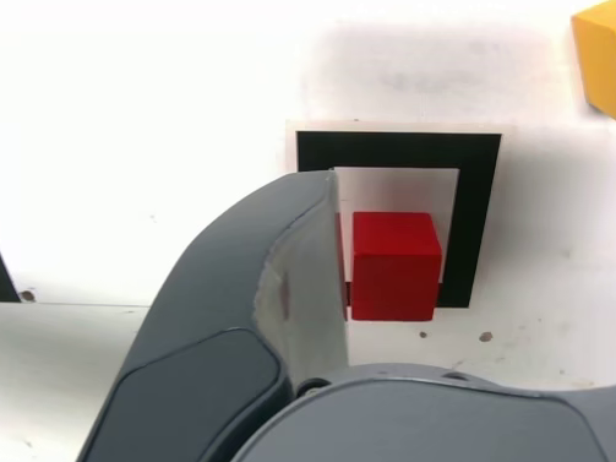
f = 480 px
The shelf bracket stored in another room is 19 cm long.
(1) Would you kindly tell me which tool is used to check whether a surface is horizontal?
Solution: A spirit level.
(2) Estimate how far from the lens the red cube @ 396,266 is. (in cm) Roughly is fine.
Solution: 22 cm
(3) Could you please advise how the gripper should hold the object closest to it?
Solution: Gently, by two opposite flat sides.
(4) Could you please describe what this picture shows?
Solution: A grey gripper is beside a red cube that sits partly over a black square outline on a white surface, with part of a yellow-orange block at the upper right.
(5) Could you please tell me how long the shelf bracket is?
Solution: The shelf bracket is 19 cm long.
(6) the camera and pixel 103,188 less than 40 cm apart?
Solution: Yes
